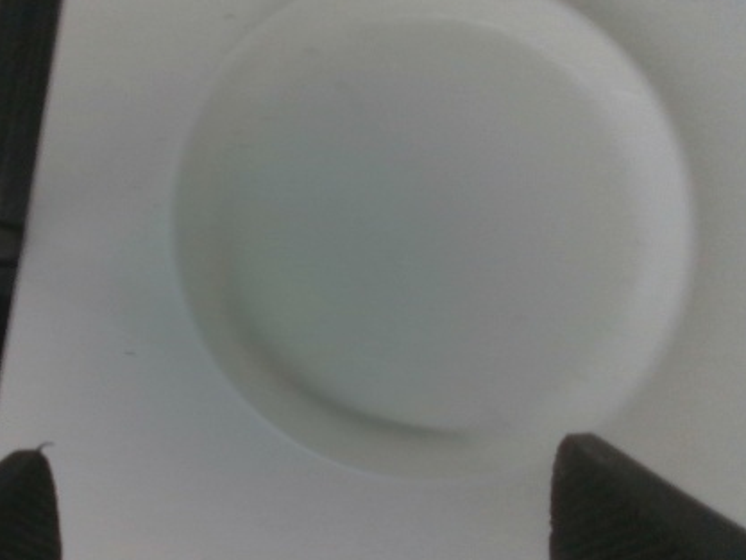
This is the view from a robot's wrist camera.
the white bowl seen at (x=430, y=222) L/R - Right.
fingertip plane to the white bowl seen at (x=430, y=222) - 0.190 metres.
